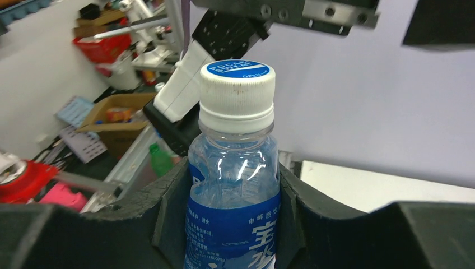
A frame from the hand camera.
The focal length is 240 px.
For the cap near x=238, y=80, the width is 2.8 centimeters.
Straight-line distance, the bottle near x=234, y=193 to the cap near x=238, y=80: 4.4 centimeters.
